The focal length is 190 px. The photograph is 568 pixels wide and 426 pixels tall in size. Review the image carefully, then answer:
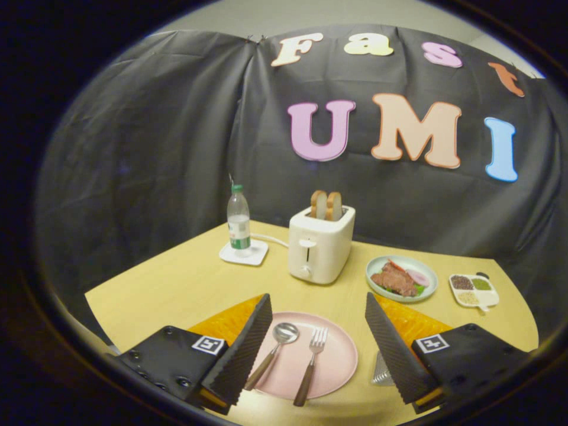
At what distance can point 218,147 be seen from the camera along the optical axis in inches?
34.80

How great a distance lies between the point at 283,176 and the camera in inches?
32.94

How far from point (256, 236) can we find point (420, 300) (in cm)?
57.6

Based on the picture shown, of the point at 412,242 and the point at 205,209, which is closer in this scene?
the point at 412,242

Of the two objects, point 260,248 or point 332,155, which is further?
point 332,155

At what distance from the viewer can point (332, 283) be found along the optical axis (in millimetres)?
441

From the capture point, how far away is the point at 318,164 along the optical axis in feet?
2.456

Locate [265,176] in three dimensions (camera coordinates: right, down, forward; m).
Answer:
(-0.090, -0.192, 0.883)

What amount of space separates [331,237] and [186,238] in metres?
0.831

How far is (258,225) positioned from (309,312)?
49.8 centimetres

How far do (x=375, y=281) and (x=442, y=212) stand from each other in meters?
0.440

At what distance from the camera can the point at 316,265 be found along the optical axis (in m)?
0.424

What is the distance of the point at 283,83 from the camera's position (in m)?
0.726

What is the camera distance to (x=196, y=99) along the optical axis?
2.320 feet

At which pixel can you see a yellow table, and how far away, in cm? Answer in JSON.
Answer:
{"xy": [177, 283], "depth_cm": 42.9}

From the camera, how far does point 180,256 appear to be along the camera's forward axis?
1.823ft

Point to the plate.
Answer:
(320,370)

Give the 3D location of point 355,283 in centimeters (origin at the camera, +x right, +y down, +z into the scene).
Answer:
(17.3, 20.5, 43.3)

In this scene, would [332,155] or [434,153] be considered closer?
[434,153]
